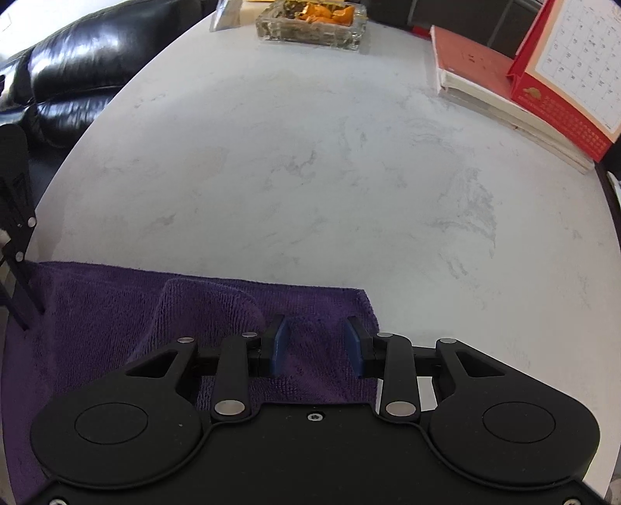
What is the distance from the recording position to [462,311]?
0.580 feet

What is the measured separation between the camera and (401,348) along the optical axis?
0.279 ft

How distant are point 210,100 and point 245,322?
221 mm

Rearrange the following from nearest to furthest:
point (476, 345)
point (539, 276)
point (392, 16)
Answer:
point (476, 345) < point (539, 276) < point (392, 16)

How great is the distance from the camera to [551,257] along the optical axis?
201mm

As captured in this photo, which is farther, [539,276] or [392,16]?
[392,16]

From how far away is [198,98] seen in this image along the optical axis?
0.800 ft

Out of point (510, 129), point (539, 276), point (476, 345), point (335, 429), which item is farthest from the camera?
point (510, 129)

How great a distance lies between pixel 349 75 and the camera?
0.27 m

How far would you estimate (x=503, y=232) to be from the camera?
0.20 meters

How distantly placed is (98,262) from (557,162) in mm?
488

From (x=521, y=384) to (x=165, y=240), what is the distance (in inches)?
8.12

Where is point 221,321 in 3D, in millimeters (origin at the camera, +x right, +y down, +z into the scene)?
(-49, 34, 144)

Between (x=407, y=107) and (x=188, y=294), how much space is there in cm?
25.9

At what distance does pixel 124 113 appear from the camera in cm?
23.5

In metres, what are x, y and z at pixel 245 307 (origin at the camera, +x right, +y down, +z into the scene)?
(-0.037, 0.027, 0.149)

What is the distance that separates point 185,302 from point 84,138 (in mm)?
250

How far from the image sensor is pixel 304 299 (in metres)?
0.17

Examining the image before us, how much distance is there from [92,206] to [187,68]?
20.1 cm

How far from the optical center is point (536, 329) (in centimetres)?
17.3

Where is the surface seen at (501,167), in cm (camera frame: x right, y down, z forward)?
(18.5, -8.8, 23.6)

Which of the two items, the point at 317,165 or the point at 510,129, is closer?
the point at 317,165
